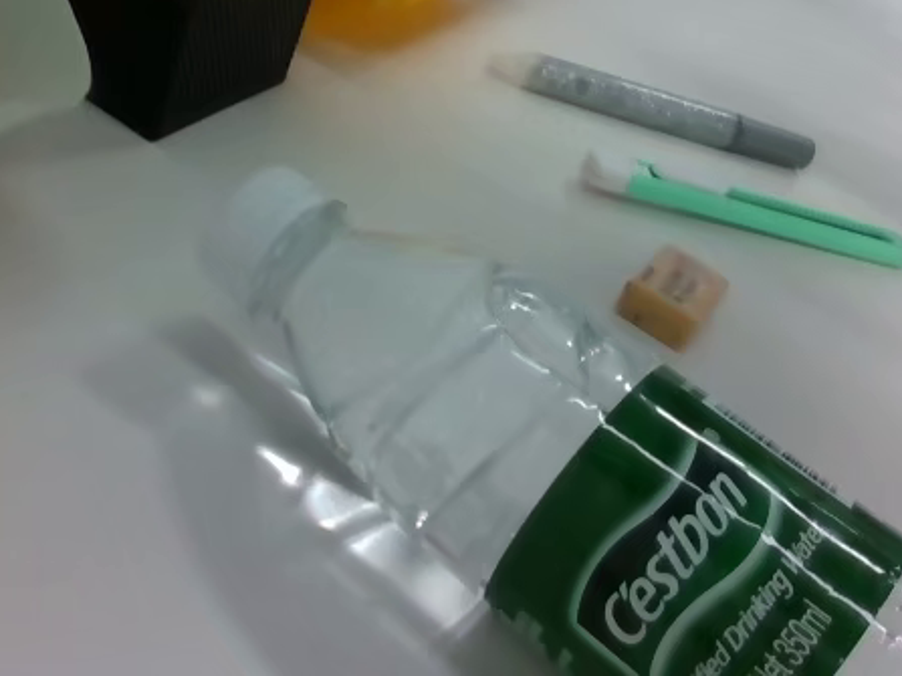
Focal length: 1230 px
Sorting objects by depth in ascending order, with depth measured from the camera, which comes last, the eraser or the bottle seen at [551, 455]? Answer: the eraser
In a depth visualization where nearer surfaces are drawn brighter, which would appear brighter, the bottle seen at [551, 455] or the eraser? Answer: the bottle
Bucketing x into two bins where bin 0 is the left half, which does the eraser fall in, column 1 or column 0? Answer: column 1
